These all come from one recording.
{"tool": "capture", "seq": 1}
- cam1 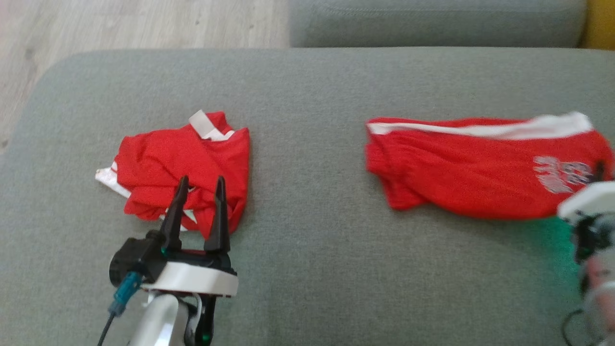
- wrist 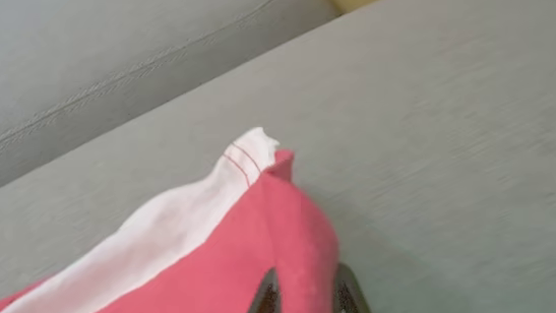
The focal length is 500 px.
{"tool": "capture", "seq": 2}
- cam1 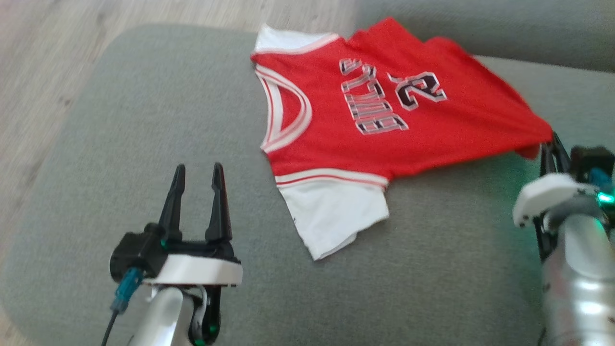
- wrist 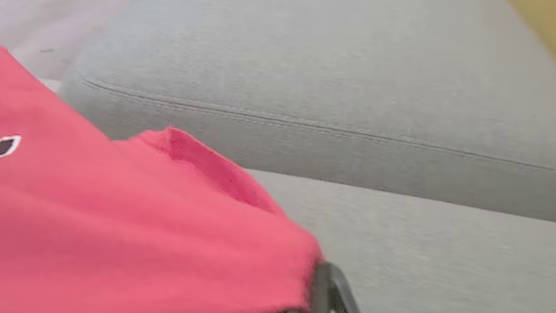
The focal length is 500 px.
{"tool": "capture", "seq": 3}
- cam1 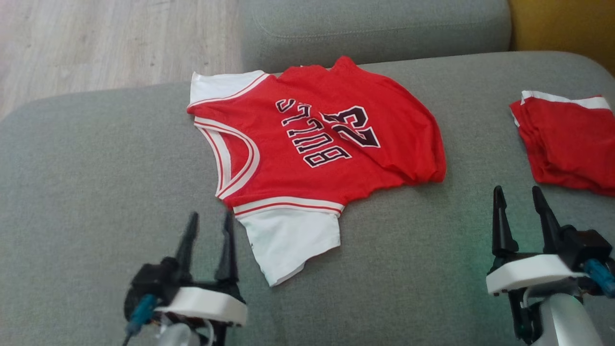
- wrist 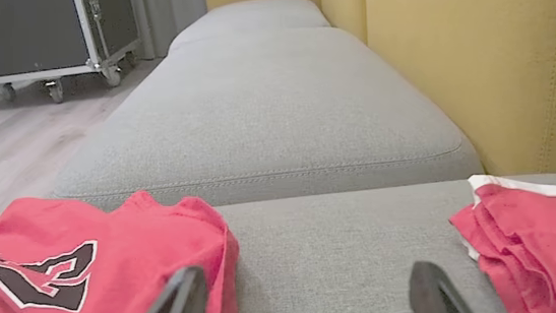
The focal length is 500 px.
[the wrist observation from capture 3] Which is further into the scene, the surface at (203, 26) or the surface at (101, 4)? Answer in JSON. {"answer": "surface at (101, 4)"}
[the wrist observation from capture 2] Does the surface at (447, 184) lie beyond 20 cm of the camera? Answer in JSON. {"answer": true}
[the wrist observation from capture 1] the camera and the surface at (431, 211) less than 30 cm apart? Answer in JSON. {"answer": true}
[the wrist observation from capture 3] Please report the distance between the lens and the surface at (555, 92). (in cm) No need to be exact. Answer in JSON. {"answer_cm": 54}
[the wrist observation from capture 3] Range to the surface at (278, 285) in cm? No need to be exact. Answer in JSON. {"answer_cm": 30}
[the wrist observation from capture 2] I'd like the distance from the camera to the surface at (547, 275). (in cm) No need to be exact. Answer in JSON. {"answer_cm": 25}
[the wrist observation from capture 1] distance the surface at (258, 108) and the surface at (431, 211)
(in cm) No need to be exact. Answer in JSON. {"answer_cm": 13}
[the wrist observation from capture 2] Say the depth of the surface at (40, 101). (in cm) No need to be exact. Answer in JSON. {"answer_cm": 28}
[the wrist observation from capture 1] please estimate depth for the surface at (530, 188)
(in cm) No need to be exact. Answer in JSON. {"answer_cm": 18}
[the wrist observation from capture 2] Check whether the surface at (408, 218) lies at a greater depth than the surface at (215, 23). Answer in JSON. {"answer": false}
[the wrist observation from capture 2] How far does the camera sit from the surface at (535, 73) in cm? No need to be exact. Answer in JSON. {"answer_cm": 57}
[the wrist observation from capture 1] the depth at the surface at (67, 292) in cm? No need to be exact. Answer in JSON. {"answer_cm": 16}
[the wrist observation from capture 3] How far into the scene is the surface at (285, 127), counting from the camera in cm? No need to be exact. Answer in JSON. {"answer_cm": 67}
